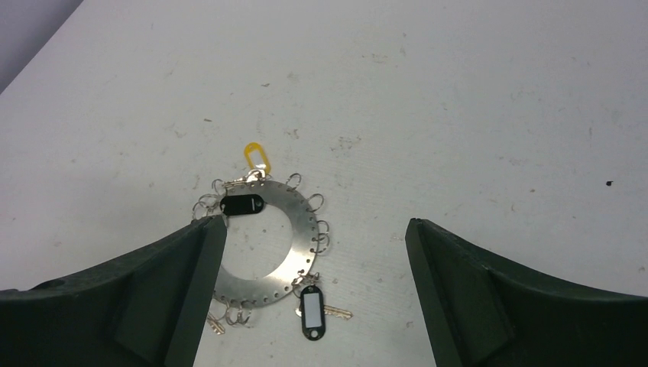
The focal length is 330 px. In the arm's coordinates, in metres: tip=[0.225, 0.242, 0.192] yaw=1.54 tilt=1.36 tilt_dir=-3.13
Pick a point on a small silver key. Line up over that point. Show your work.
Small silver key: at (334, 311)
Spot straight below the gripper: (351, 293)
Offset right in the picture ≈ -0.017 m
Offset up in the picture ≈ -0.016 m
Picture right, in the arm's axes = (cos(yaw), sin(yaw)) = (cos(1.54), sin(1.54)) = (0.031, 1.000)
Picture up, in the arm's axes = (-sin(yaw), cos(yaw)) = (-1.000, 0.031)
Move = offset right × picture right + offset up × picture up = -0.017 × (0.031, 1.000) + (-0.016) × (-1.000, 0.031) = (0.015, -0.017) m
Target = tip + move = (0.225, 0.242) + (0.015, -0.017) = (0.240, 0.225) m
Length of the move = √(0.015² + (-0.017)²) = 0.023 m
Already lined up (within 0.02 m)? 0.023 ≥ 0.02, so no
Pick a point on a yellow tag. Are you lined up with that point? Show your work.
Yellow tag: at (253, 147)
Spot straight below the gripper: (351, 293)
Offset right in the picture ≈ -0.113 m
Offset up in the picture ≈ 0.177 m
Picture right, in the arm's axes = (cos(yaw), sin(yaw)) = (cos(1.54), sin(1.54)) = (0.031, 1.000)
Picture up, in the arm's axes = (-sin(yaw), cos(yaw)) = (-1.000, 0.031)
Move = offset right × picture right + offset up × picture up = -0.113 × (0.031, 1.000) + 0.177 × (-1.000, 0.031) = (-0.181, -0.108) m
Target = tip + move = (0.225, 0.242) + (-0.181, -0.108) = (0.044, 0.134) m
Length of the move = √((-0.181)² + (-0.108)²) = 0.211 m
Lined up (within 0.02 m)? 0.211 ≥ 0.02, so no
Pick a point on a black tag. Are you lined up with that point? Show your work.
Black tag: at (237, 204)
Spot straight below the gripper: (351, 293)
Offset right in the picture ≈ -0.122 m
Offset up in the picture ≈ 0.097 m
Picture right, in the arm's axes = (cos(yaw), sin(yaw)) = (cos(1.54), sin(1.54)) = (0.031, 1.000)
Picture up, in the arm's axes = (-sin(yaw), cos(yaw)) = (-1.000, 0.031)
Move = offset right × picture right + offset up × picture up = -0.122 × (0.031, 1.000) + 0.097 × (-1.000, 0.031) = (-0.101, -0.119) m
Target = tip + move = (0.225, 0.242) + (-0.101, -0.119) = (0.124, 0.123) m
Length of the move = √((-0.101)² + (-0.119)²) = 0.156 m
Lined up (within 0.02 m)? 0.156 ≥ 0.02, so no
